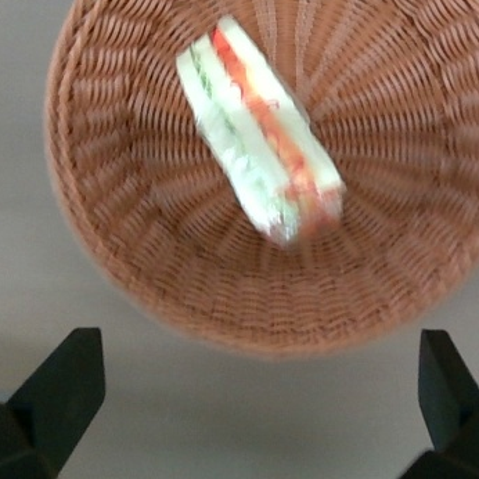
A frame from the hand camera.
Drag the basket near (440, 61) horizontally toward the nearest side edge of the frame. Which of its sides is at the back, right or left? left
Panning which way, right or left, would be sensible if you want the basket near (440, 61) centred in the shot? right
